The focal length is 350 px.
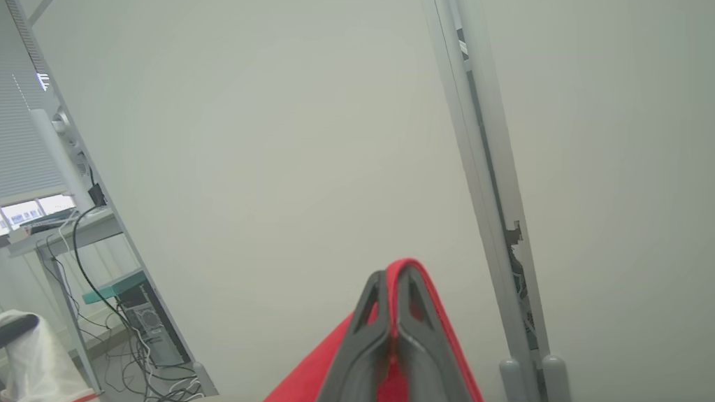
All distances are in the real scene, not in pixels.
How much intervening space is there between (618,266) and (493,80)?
0.323 m

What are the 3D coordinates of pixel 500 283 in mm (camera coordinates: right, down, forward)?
(240, 138, 551)

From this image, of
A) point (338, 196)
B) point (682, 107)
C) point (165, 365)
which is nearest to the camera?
point (682, 107)

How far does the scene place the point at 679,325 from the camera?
43.2cm

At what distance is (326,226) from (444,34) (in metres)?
0.387

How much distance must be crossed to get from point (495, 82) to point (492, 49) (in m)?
0.045

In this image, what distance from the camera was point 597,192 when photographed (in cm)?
44.9

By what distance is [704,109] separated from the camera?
1.202 feet

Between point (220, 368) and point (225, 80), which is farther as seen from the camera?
point (220, 368)

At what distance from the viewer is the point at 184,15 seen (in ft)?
2.119

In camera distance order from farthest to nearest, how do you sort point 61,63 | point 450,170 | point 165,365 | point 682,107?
point 165,365 > point 61,63 > point 450,170 > point 682,107

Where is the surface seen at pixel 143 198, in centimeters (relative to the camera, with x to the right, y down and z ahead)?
(-50.5, -0.5, 85.9)

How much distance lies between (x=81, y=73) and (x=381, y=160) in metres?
0.736

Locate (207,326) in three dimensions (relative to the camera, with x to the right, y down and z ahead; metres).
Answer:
(-0.386, 0.324, 0.905)

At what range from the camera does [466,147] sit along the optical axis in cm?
52.6

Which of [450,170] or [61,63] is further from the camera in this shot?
[61,63]

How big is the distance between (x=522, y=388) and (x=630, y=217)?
34.7 cm

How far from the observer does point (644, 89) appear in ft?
1.293

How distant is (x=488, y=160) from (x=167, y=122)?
0.655 m

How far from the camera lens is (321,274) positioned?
0.708 metres

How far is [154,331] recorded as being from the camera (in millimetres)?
1331

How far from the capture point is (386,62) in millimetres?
537

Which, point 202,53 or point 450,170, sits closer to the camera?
point 450,170
